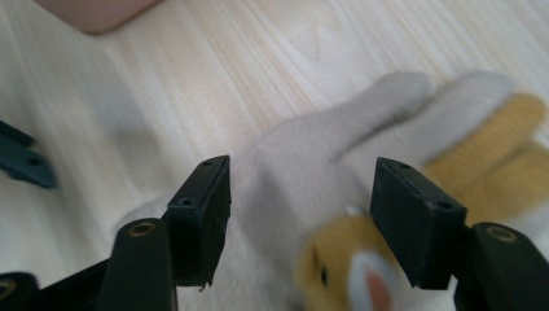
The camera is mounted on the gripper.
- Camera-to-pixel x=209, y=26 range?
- 0.169 metres.
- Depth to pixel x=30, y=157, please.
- 0.101 metres.
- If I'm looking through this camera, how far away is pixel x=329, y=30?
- 0.163 metres.
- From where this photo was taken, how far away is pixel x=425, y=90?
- 0.123 metres.
